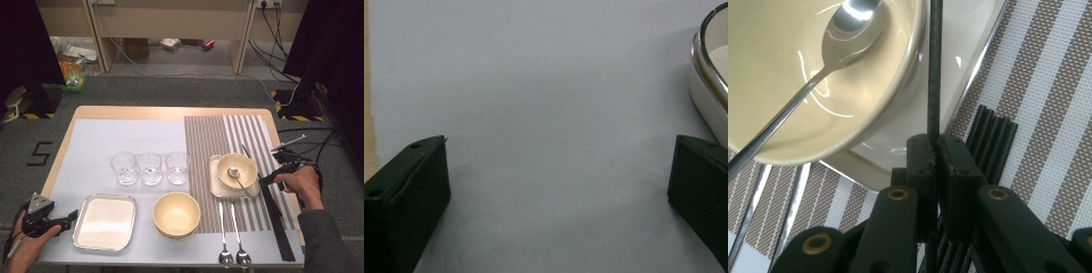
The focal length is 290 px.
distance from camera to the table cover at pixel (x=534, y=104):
12.2 centimeters
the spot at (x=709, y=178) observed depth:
7.3 centimeters
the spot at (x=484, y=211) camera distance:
10.1 centimeters
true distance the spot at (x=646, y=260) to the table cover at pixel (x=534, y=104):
7.0 centimeters
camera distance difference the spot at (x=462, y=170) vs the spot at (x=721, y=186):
3.9 centimeters
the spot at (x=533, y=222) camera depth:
9.9 centimeters
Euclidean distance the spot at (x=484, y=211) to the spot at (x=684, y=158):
6.6 centimeters
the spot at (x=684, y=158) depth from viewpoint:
8.3 centimeters
